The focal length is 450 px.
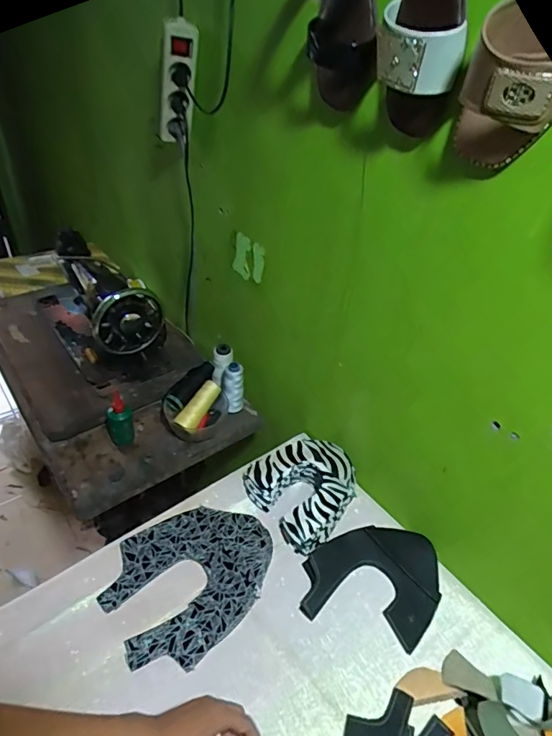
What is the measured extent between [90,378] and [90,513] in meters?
0.31

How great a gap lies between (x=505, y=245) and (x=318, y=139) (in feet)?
1.02

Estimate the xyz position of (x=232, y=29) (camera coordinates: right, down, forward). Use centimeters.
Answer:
(-5.5, -43.1, 57.4)

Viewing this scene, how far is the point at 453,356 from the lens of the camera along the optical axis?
57.9 cm

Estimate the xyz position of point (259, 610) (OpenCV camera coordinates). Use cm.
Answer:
(-2.4, 34.9, 64.7)

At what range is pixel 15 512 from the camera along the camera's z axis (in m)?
1.50

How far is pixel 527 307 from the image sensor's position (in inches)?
19.08

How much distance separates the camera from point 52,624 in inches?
23.33

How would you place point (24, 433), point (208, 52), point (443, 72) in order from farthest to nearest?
1. point (24, 433)
2. point (208, 52)
3. point (443, 72)

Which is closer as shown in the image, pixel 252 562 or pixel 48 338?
pixel 252 562

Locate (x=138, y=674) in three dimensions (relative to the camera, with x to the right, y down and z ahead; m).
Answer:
(-0.176, 0.391, 0.574)

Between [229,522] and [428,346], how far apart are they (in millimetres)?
399

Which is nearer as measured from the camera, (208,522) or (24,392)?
(208,522)

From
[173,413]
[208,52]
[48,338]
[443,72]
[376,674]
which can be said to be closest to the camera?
[443,72]

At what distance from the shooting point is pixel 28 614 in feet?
1.96

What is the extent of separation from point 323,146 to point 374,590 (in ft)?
2.17

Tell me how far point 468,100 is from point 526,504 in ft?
1.49

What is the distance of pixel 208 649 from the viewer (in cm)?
58.8

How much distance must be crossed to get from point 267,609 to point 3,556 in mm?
1189

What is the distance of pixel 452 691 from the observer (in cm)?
58.7

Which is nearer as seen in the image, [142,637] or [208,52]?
[142,637]

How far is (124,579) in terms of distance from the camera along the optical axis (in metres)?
0.64

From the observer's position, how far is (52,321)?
1072 millimetres
